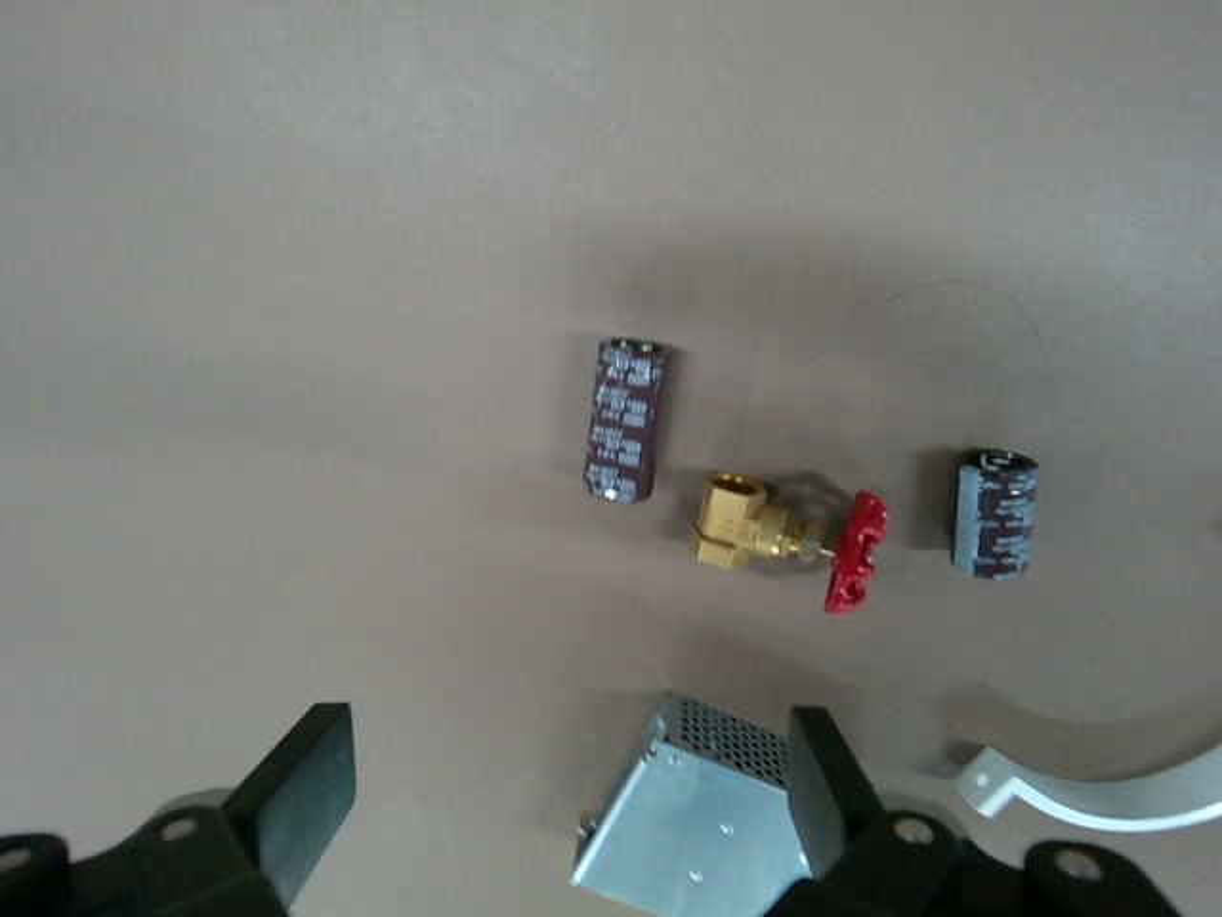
Please state where the red handle is relative to the camera as three numbers (x, y, z) in cm, using axes x forward, y left, z up.
(28.6, -9.5, -2.7)

Write the position of the capacitor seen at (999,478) relative to the camera as x, y, z, in cm, using the axes x forward, y left, z up.
(28.6, -14.9, -0.5)

